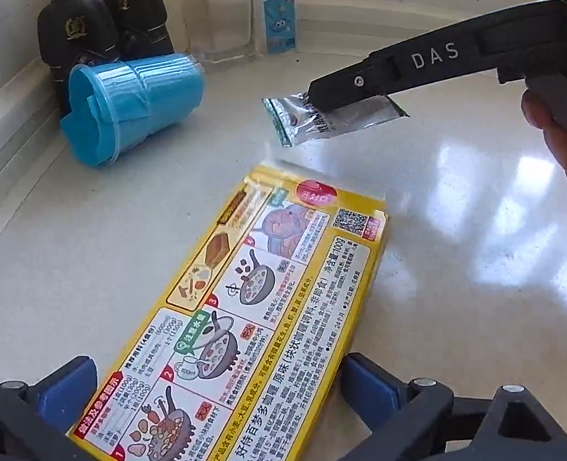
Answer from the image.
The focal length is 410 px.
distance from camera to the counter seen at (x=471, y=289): 17.6 cm
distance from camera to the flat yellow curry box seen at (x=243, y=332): 14.1 cm
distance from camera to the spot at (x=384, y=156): 25.0 cm
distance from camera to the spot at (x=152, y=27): 29.5 cm
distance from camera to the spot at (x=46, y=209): 21.9 cm
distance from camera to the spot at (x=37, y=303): 17.0 cm
